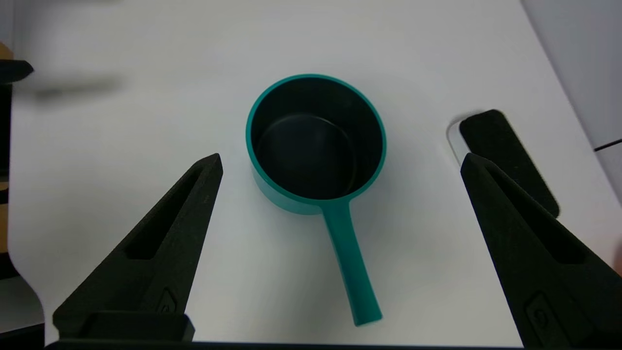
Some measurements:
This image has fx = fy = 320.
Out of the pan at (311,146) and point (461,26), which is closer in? The pan at (311,146) is closer to the camera.
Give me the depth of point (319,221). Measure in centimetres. Around 31.1 cm.
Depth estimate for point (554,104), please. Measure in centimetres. Point (554,104) sits about 42.5 cm away.
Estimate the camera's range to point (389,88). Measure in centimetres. Looks like 38.2 cm.
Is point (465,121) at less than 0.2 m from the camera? No
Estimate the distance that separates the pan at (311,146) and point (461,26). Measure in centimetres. Approximately 30.3 cm.
